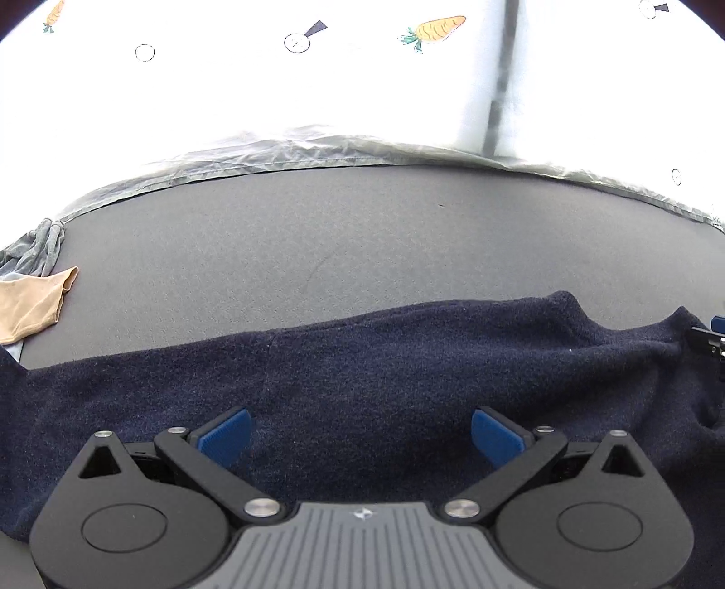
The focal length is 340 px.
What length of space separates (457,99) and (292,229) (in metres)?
0.285

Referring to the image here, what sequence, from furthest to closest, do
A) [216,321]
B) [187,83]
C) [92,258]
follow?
[187,83] → [92,258] → [216,321]

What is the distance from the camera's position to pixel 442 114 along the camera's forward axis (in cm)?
35.6

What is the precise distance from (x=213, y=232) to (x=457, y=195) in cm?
21.2

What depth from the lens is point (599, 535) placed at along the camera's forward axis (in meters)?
0.043

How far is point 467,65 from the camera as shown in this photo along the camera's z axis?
0.297 meters

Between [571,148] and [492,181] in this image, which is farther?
[571,148]

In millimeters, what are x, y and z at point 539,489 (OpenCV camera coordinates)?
(39, 35, 61)

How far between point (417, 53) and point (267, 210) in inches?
10.47

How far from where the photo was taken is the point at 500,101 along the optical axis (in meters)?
0.331

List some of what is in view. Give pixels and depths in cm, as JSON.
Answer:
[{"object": "grey mat", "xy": [317, 236], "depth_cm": 24.4}, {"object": "printed sheet", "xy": [317, 91], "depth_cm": 34.4}]

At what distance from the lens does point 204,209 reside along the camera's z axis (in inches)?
10.95

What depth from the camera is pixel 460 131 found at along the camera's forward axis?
1.170 feet

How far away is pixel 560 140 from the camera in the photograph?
354mm

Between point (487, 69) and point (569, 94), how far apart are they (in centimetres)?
12.6

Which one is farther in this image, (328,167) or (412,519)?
(328,167)

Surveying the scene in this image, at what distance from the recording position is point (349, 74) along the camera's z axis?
0.325 m

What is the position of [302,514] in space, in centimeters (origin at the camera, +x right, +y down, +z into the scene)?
(-1.1, 3.6, 5.9)
